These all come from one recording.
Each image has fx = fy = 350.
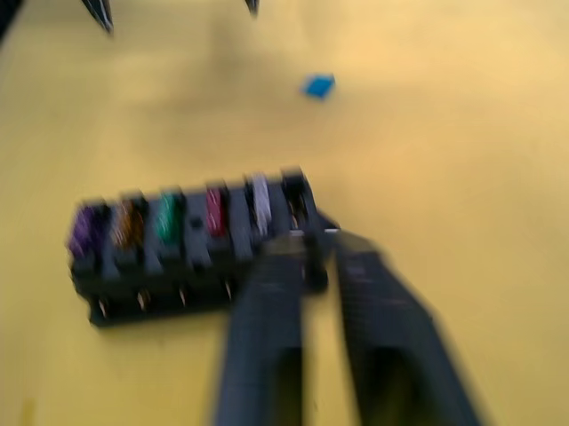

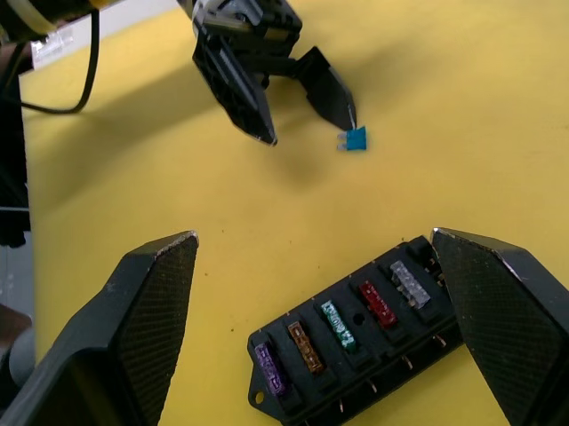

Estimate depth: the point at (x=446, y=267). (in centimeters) 9.8
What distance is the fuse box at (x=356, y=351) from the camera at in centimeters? 14.0
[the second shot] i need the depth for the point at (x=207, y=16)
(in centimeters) 20.2
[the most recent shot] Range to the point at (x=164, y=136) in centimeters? 27.5
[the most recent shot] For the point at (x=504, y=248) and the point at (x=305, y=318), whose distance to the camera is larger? point at (x=305, y=318)
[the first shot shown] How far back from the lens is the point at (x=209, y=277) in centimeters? 13.4
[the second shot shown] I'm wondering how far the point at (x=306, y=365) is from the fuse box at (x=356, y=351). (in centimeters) 2.1
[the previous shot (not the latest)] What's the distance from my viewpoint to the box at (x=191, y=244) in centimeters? 13.2
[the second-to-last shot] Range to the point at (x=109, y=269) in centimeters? 13.0
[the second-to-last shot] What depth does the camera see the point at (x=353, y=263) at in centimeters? 7.7
